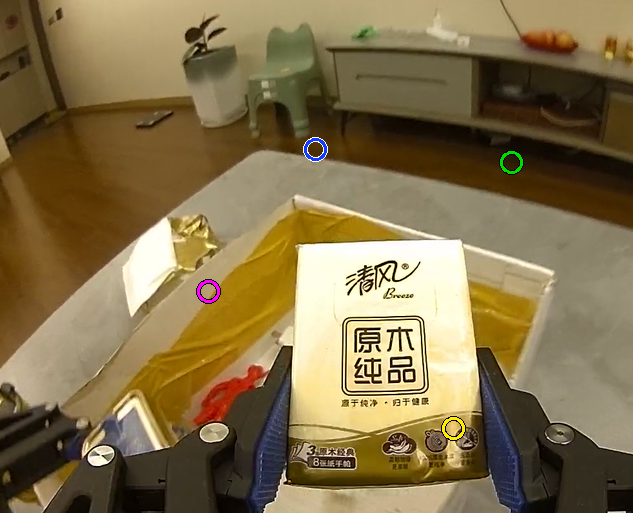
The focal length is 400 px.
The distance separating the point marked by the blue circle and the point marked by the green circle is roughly 33.8 in.
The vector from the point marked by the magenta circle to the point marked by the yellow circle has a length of 9.5 in.
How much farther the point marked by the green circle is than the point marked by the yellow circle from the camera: 51.0 in.
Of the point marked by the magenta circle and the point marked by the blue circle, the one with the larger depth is the point marked by the blue circle.
